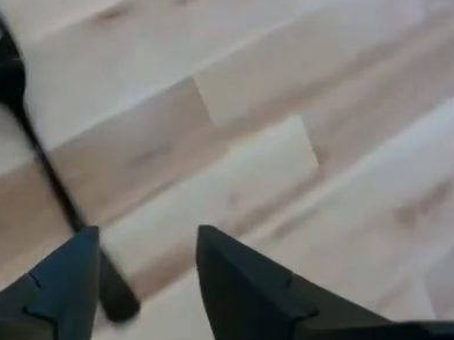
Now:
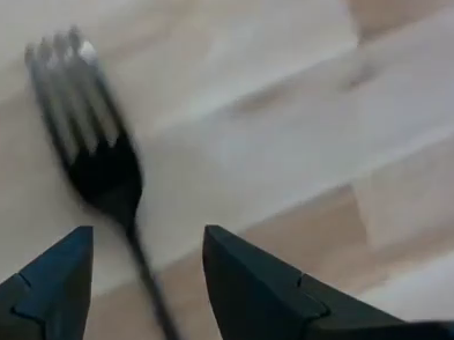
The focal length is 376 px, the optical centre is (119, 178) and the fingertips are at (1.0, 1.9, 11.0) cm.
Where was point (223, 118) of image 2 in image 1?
[86, 29]
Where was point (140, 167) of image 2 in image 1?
[24, 66]
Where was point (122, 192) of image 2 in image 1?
[11, 87]
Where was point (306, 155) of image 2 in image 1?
[155, 55]
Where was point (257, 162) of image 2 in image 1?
[117, 62]
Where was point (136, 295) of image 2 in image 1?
[35, 174]
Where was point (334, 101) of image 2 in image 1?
[169, 14]
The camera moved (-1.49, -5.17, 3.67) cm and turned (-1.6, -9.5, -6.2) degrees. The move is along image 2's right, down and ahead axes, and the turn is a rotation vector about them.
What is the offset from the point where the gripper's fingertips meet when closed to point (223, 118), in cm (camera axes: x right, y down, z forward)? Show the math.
In image 1: (86, 29)
Lens distortion: small
Corrected for the turn = (86, 29) rotated by (1.6, 9.5, 6.2) degrees = (165, 17)
Parallax in y = 17 - 118 = -101 px
Pixels from centre = 17 - 178 = -161 px
Depth = (focal length * move down - pixels from centre * move ahead) / parallax = (376 * (-5.17) - (-161) * 3.67) / (-101) = (-1943.92 - (-590.87)) / (-101) = -1353.05 / (-101) = 13.4 cm
Right of the camera = (x - centre x) * depth / focal length = (223 - 119) * 13.4 / 376 = 3.7 cm
Down from the camera = (y - centre y) * depth / focal length = (118 - 178) * 13.4 / 376 = -2.1 cm
From the fingertips = (right, down, depth) - fingertips = (3.7, -2.1, 13.4) - (1.0, 1.9, 11.0) = (2.7, -4.0, 2.4) cm
Between the fingers? no
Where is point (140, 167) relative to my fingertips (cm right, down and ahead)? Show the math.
In image 1: (24, 66)
Lens distortion: small
Corrected for the turn = (24, 66) rotated by (1.6, 9.5, 6.2) degrees = (100, 51)
Parallax in y = 51 - 167 = -116 px
Pixels from centre = 51 - 178 = -127 px
Depth = (focal length * move down - pixels from centre * move ahead) / parallax = (376 * (-5.17) - (-127) * 3.67) / (-116) = (-1943.92 - (-466.09)) / (-116) = -1477.83 / (-116) = 12.7 cm
Right of the camera = (x - centre x) * depth / focal length = (140 - 119) * 12.7 / 376 = 0.7 cm
Down from the camera = (y - centre y) * depth / focal length = (167 - 178) * 12.7 / 376 = -0.4 cm
From the fingertips = (right, down, depth) - fingertips = (0.7, -0.4, 12.7) - (1.0, 1.9, 11.0) = (-0.3, -2.3, 1.7) cm
Between the fingers? no
